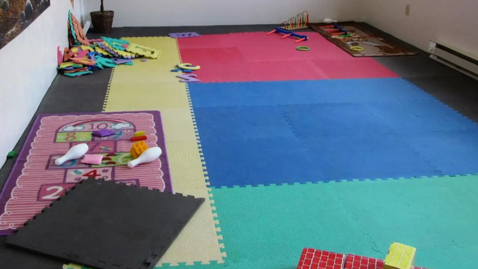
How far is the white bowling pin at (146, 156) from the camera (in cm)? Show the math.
Edges: (127, 166), (161, 149)
Physical span ~ 22.9 cm
Span in the image = sqrt((161 - 127)**2 + (166 - 149)**2) = 38 px
Focal length ~ 540 px
Depth = focal length * physical span / span in the image = 540 * 22.9 / 38 = 325.4 cm
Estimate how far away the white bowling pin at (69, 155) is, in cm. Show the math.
Edges: (55, 160), (88, 147)
Physical span ~ 21.8 cm
Span in the image = sqrt((88 - 55)**2 + (160 - 147)**2) = 35 px
Depth = focal length * physical span / span in the image = 540 * 21.8 / 35 = 336.3 cm
